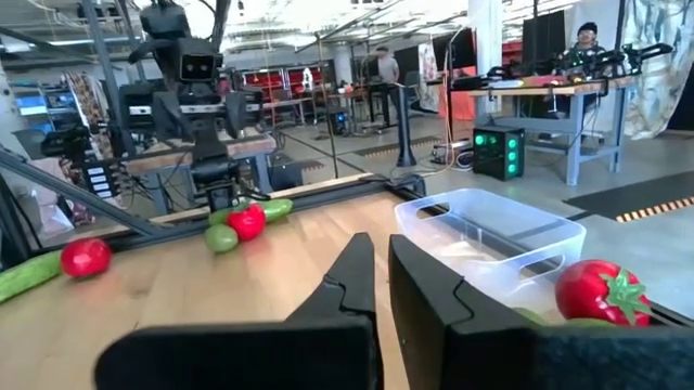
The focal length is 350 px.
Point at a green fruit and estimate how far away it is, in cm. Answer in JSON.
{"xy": [220, 234], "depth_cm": 59.8}
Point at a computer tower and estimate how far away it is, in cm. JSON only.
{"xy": [497, 140], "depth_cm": 324.6}
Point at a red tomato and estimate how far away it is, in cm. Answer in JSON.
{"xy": [599, 290], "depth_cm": 30.4}
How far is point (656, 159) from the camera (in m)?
3.31
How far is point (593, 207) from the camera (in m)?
2.52
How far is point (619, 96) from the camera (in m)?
3.12
